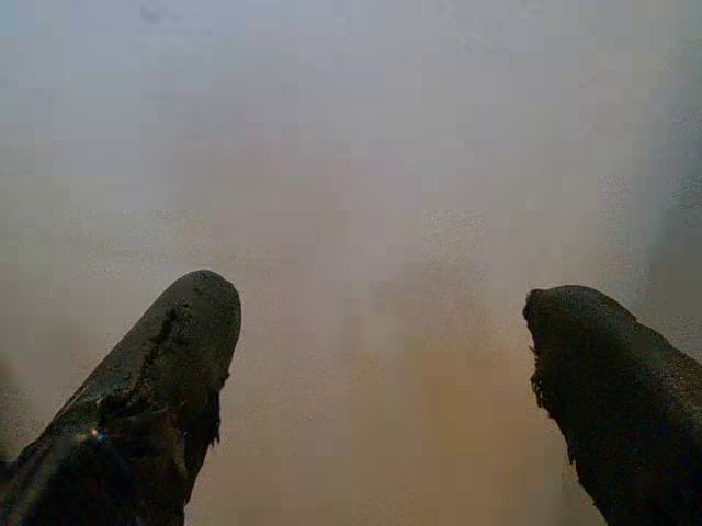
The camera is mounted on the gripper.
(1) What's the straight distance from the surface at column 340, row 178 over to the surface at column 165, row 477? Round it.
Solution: That's roughly 24cm.
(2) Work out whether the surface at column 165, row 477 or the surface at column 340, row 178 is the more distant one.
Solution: The farther one is the surface at column 340, row 178.
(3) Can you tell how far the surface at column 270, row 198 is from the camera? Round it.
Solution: 31cm from the camera.
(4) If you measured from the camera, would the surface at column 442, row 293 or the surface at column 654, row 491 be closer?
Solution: The surface at column 654, row 491 is closer.
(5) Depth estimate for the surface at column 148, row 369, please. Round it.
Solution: Roughly 7cm from the viewpoint.
